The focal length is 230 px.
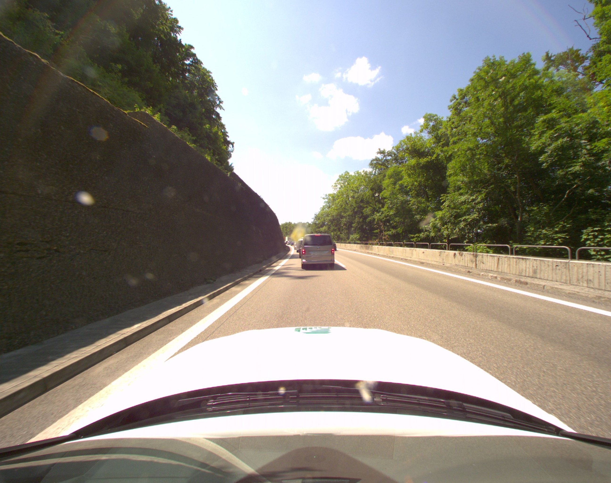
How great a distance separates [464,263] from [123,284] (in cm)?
1325

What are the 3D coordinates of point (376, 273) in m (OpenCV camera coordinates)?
(3.11, 1.53, 10.66)

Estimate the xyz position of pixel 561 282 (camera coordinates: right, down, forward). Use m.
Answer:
(7.46, 1.25, 6.79)

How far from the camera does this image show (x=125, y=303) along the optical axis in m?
4.61

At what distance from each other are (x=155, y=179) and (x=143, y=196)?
3.48 feet

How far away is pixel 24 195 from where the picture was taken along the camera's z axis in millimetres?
3476

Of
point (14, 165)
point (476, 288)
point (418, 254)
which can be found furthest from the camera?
point (418, 254)

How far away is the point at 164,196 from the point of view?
22.7ft

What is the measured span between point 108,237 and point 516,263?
40.6 feet

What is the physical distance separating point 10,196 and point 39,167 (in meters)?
0.76

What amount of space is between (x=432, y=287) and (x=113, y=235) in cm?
852

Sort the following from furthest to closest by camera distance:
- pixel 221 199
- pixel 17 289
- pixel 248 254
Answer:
pixel 248 254
pixel 221 199
pixel 17 289

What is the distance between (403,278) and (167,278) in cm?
813

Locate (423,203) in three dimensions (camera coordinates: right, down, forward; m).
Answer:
(15.02, -4.77, 30.32)

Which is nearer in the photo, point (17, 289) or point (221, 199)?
point (17, 289)

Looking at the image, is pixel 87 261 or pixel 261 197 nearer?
pixel 87 261

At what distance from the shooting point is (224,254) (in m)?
10.1

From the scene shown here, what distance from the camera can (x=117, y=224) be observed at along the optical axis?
4962 mm

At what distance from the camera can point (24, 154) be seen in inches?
141

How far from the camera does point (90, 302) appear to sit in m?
3.98

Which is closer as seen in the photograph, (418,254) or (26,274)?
(26,274)

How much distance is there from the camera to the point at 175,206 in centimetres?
742

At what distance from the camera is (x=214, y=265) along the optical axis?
8.94 metres
